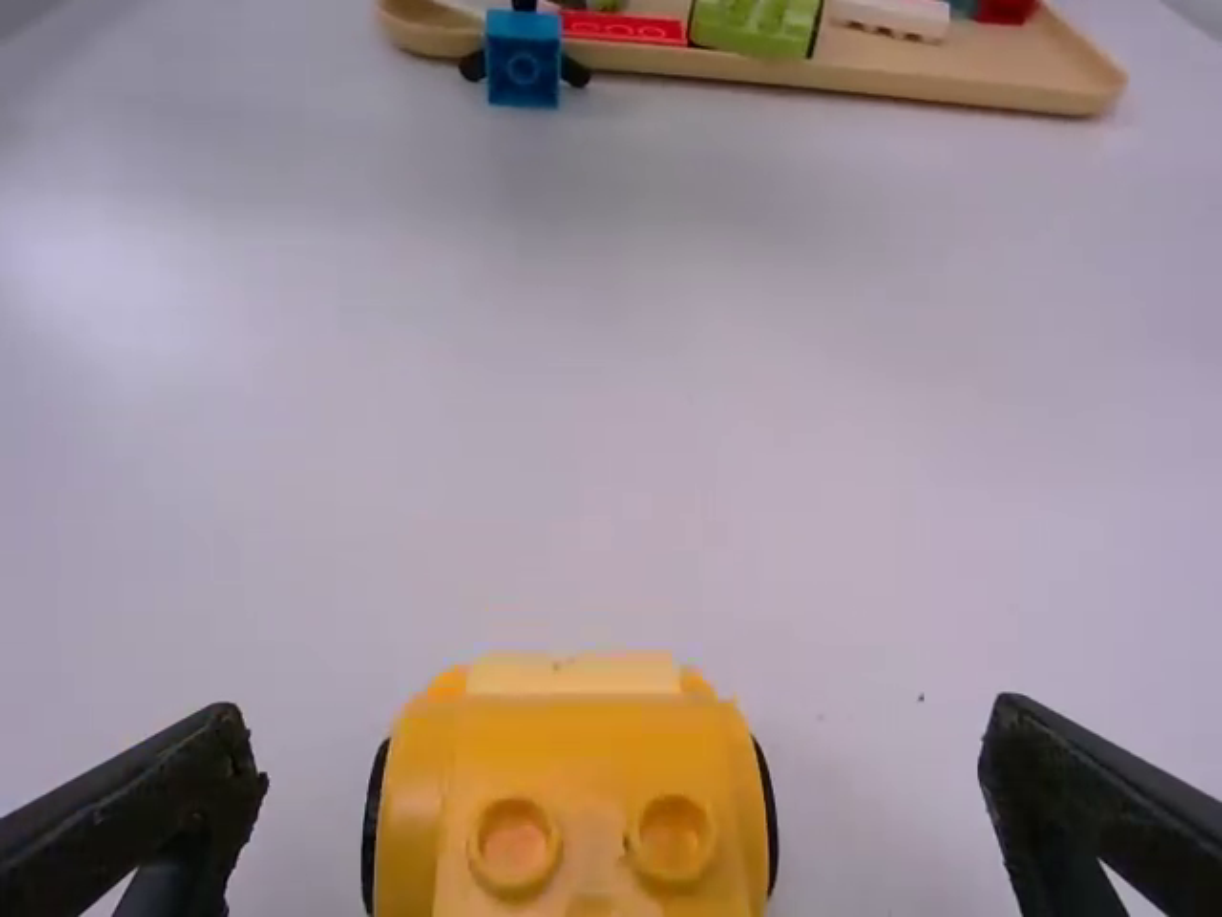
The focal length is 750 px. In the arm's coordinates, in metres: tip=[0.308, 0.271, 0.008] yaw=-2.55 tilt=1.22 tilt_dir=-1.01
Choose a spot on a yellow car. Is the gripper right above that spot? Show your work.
Yellow car: at (573, 793)
Spot straight below the gripper: (618, 742)
Gap right in the picture ≈ -0.005 m
Gap up in the picture ≈ -0.007 m
Picture right, in the arm's axes = (cos(yaw), sin(yaw)) = (cos(-2.55), sin(-2.55)) = (-0.830, -0.558)
Picture up, in the arm's axes = (-sin(yaw), cos(yaw)) = (0.558, -0.830)
Move = gap right × picture right + gap up × picture up = -0.005 × (-0.830, -0.558) + (-0.007) × (0.558, -0.830) = (0.000, 0.009) m
Target = tip + move = (0.308, 0.271) + (0.000, 0.009) = (0.308, 0.280) m
Length of the move = √(0.000² + 0.009²) = 0.009 m
Lined up (within 0.02 m)? 0.009 < 0.02, so yes
